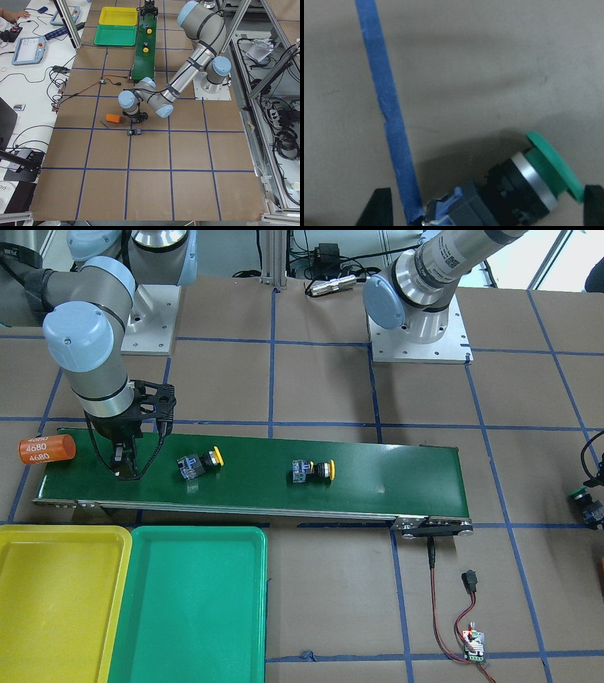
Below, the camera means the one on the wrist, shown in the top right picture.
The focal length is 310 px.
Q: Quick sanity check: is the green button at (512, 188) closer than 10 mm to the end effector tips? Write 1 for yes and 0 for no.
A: 0
